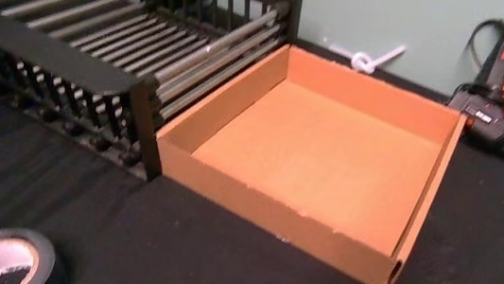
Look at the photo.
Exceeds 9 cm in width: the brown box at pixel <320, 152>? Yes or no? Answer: yes
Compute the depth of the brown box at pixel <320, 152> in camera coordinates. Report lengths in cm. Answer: 34.6
